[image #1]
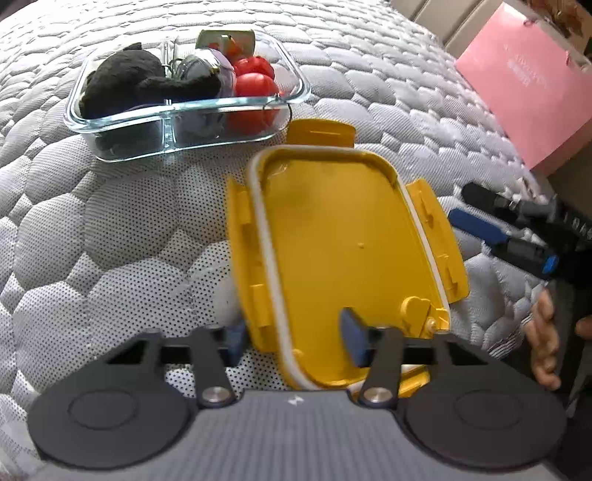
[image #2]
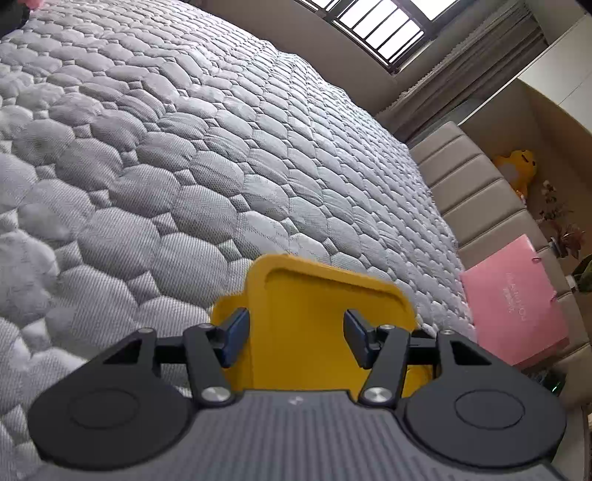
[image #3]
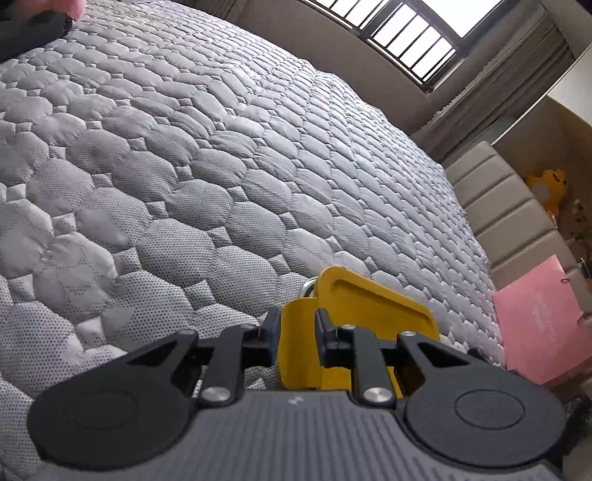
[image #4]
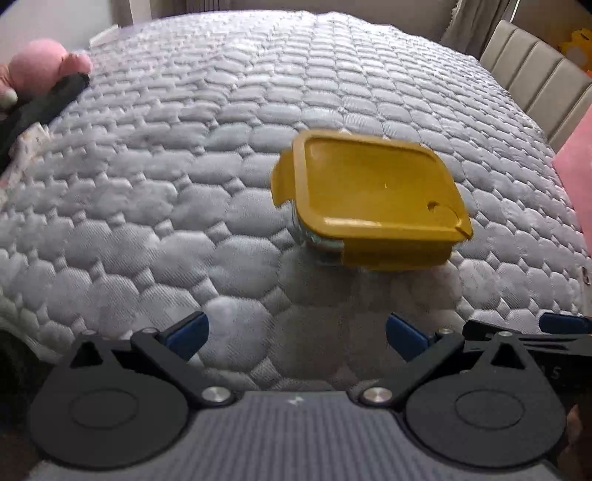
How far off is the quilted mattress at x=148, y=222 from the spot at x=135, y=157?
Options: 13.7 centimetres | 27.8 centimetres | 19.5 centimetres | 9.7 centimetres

13.7 centimetres

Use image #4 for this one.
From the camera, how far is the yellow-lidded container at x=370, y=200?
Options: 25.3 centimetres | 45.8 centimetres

25.3 centimetres

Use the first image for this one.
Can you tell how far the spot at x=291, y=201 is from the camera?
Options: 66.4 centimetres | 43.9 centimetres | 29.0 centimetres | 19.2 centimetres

19.2 centimetres

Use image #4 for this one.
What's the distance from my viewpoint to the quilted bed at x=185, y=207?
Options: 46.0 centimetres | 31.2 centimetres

31.2 centimetres

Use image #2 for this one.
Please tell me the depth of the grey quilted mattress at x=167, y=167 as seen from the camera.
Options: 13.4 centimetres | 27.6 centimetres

27.6 centimetres

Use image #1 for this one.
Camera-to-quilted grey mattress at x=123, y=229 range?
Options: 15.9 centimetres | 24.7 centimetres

15.9 centimetres

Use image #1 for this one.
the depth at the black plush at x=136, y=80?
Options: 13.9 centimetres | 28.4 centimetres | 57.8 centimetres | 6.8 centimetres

13.9 centimetres

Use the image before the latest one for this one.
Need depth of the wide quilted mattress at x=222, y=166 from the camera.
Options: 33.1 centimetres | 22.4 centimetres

33.1 centimetres

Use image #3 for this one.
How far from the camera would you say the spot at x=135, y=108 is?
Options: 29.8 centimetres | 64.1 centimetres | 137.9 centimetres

29.8 centimetres

